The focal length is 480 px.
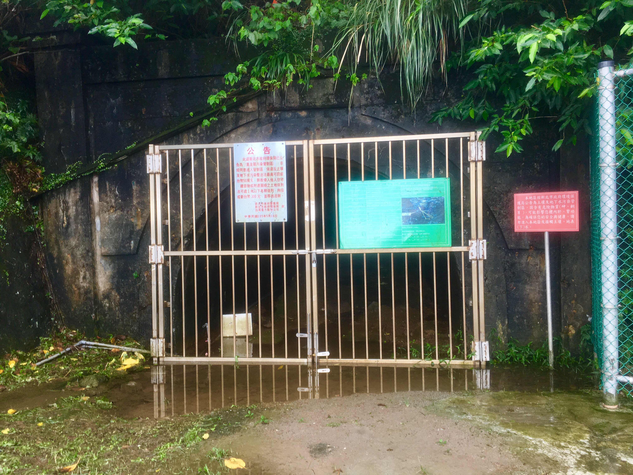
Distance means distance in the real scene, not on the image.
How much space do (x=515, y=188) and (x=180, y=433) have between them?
3.88 metres

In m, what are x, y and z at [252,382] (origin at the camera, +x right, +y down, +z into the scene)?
(-0.59, 1.33, 4.46)

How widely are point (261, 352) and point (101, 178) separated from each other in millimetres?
2773

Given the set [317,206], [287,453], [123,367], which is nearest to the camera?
[287,453]

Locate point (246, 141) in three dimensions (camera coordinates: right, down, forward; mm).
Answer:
(-768, -1056, 5324)

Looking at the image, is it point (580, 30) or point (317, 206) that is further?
point (317, 206)

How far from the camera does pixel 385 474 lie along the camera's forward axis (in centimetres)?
274

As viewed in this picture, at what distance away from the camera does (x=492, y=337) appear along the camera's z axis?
199 inches

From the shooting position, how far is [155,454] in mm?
2998

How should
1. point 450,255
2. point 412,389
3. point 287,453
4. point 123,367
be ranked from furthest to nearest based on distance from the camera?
point 450,255 > point 123,367 > point 412,389 > point 287,453

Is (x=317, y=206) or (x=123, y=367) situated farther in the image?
(x=317, y=206)

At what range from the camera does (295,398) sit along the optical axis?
4.00m

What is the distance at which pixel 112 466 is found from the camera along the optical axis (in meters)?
2.86

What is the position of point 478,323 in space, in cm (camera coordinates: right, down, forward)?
(158, 84, 471)

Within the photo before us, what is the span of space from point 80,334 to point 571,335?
5357 millimetres

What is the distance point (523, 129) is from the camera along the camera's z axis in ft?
14.7

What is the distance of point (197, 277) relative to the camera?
246 inches

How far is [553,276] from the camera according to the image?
16.3 ft

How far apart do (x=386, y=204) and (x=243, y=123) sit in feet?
6.03

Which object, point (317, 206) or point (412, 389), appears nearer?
point (412, 389)

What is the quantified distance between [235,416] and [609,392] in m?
2.80

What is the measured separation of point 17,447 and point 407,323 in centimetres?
326

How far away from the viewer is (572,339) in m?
4.88
